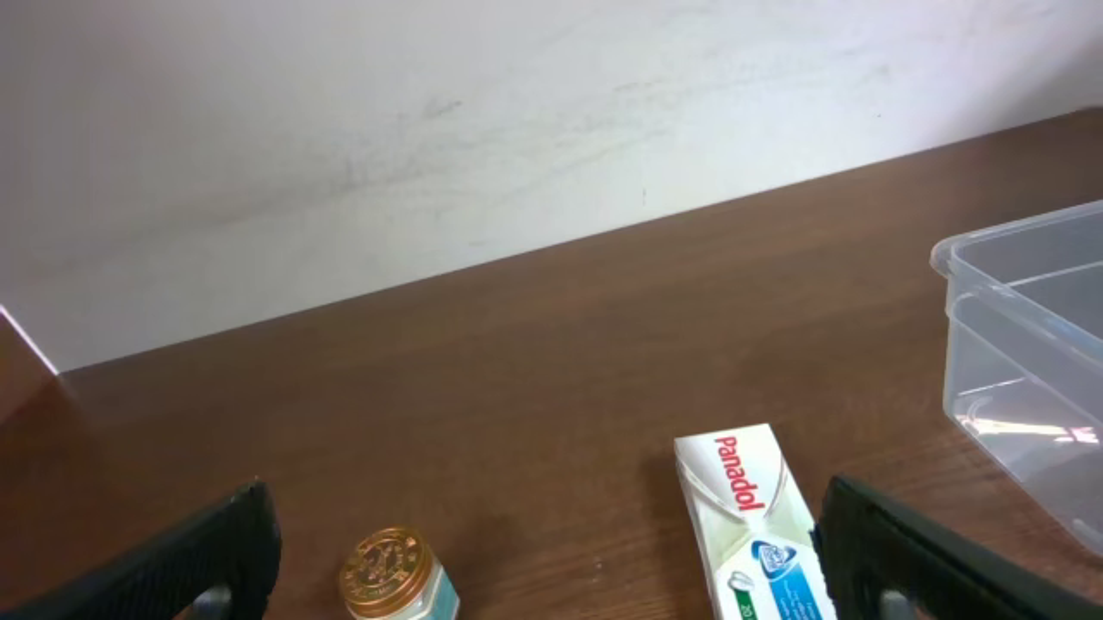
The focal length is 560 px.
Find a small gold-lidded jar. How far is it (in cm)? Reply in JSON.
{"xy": [392, 579], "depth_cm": 23.3}
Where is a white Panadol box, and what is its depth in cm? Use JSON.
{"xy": [748, 510], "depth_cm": 25.0}
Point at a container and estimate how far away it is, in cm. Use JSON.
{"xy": [1021, 267], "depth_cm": 27.7}
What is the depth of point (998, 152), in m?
0.581
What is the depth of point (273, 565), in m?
0.094
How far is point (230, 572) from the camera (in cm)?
8.1
